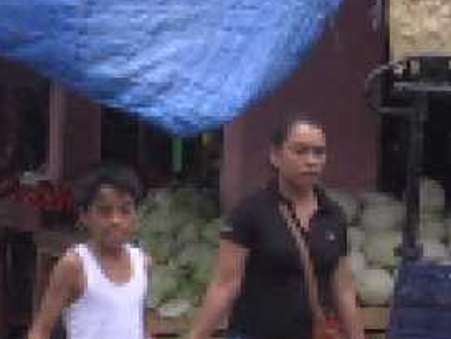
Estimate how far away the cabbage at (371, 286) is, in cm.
906.2
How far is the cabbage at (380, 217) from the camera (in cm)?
919.5
